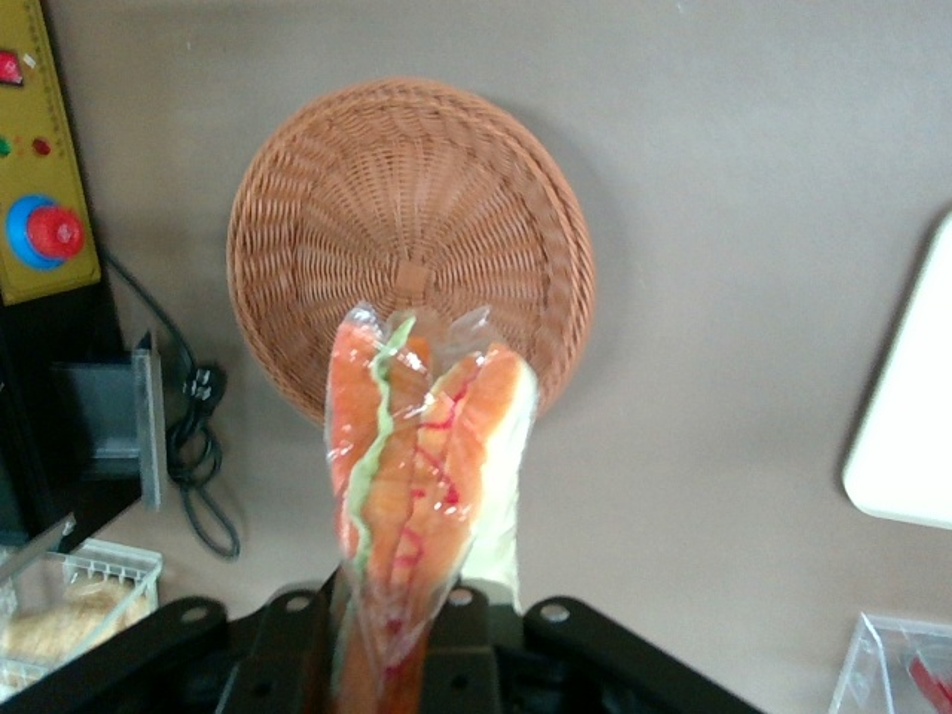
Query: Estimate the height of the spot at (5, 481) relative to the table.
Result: About 0.141 metres
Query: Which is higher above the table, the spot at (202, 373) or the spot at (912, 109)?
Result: The spot at (202, 373)
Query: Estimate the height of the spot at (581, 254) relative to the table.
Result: About 0.054 metres
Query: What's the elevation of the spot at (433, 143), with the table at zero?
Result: About 0.016 metres
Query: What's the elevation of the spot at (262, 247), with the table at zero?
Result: About 0.034 metres
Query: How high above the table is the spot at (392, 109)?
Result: About 0.041 metres
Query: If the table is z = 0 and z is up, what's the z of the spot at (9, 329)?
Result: About 0.114 metres
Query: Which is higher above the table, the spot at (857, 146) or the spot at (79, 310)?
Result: The spot at (79, 310)
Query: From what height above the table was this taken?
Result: About 0.478 metres
